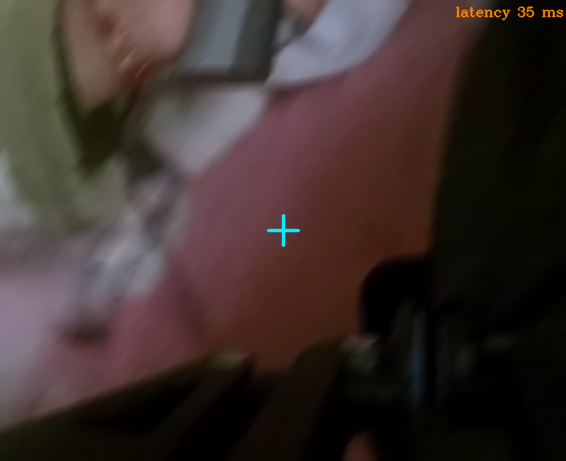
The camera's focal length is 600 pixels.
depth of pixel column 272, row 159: 444 mm
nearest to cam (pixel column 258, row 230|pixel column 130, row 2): pixel column 130, row 2
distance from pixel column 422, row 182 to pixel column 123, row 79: 169 mm
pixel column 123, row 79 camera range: 299 mm
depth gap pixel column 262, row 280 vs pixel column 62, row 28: 66 mm
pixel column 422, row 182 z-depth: 316 mm
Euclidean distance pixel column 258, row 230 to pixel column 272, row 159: 72 mm
